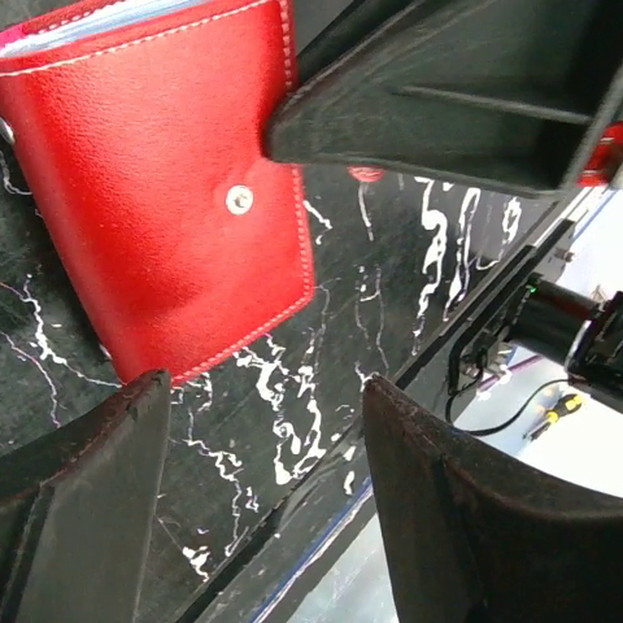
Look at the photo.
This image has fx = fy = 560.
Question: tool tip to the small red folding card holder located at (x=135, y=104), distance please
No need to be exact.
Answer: 8 centimeters

